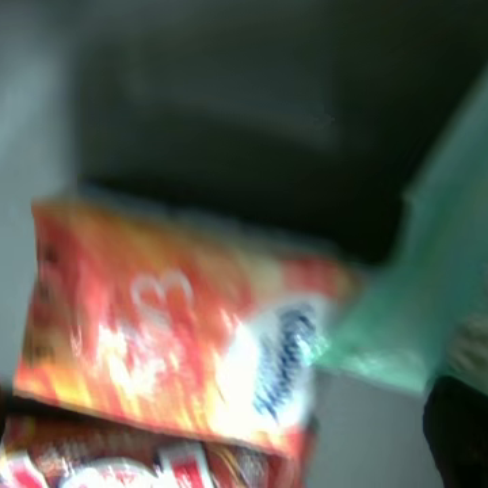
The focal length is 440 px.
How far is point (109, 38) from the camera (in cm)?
10.5
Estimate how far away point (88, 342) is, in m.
0.10
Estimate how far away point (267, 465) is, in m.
0.12
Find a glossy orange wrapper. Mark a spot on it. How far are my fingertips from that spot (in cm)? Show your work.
Where the fingertips would meet: pixel (206, 400), depth ≈ 9.5 cm
Glossy orange wrapper: pixel (182, 316), depth ≈ 9.6 cm
Forward = object depth − fingertip depth = 9.6 − 9.5 = 0.1 cm
Right of the fingertips ≈ -0.5 cm
Down from the fingertips ≈ -1.8 cm
Straight-line distance = √(forward² + right² + down²) = √(0.1² + (-0.5)² + (-1.8)²) = 1.9 cm
